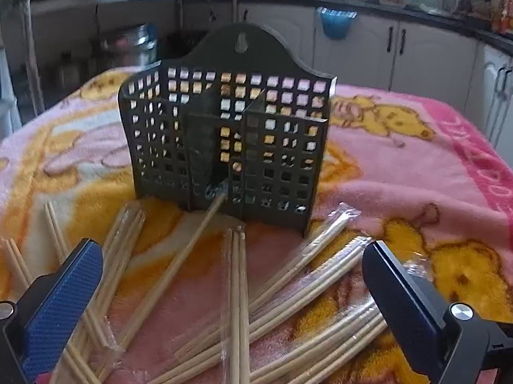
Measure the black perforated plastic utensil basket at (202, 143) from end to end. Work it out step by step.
Real span ≈ 17.4 cm
Edges: (204, 208), (241, 23)
Span in pixels = √((241 − 204)² + (208 − 23)²) = 189 px
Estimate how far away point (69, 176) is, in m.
0.344
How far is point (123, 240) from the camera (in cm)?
25.3
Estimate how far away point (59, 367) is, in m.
0.144
